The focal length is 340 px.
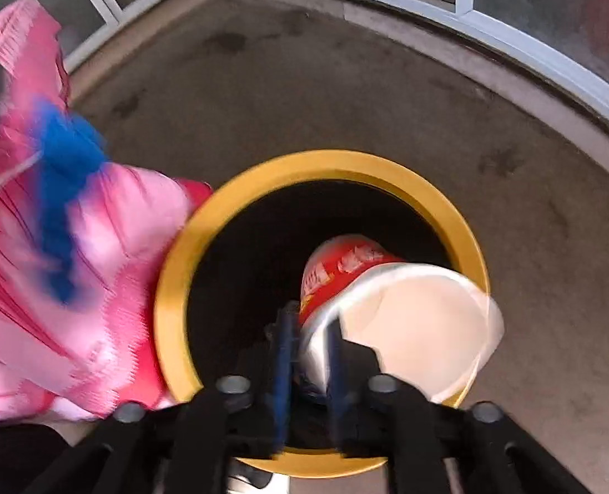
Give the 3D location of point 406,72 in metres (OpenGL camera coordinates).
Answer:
(0.234, 0.397, -0.681)

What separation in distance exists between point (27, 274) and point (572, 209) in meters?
0.73

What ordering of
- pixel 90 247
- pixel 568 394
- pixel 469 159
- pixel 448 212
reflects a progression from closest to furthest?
pixel 90 247 < pixel 448 212 < pixel 568 394 < pixel 469 159

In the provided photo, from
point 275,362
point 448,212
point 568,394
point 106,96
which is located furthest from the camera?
point 106,96

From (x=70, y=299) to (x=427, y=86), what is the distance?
73.7cm

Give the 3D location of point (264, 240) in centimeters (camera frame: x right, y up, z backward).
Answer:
(-4.3, 0.7, -36.8)

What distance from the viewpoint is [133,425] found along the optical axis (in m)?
0.06

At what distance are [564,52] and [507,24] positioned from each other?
0.12m

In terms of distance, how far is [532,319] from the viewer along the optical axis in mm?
434

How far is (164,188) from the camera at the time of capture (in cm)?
25.5

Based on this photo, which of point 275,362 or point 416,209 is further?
point 416,209

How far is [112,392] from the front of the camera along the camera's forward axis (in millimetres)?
221

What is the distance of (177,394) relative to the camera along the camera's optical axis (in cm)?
24.2

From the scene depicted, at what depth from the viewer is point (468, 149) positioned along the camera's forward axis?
0.57 metres

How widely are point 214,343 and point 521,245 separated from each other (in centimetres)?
48.1

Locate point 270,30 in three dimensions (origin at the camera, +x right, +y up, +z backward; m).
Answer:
(-0.105, 0.660, -0.887)

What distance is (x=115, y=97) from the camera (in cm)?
98.6

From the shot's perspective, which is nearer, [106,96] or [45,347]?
[45,347]

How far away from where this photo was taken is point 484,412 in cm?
6.5

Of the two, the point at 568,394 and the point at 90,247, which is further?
the point at 568,394

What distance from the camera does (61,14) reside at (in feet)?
2.67

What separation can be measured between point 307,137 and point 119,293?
526 millimetres

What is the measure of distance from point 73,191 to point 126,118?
89.6 cm
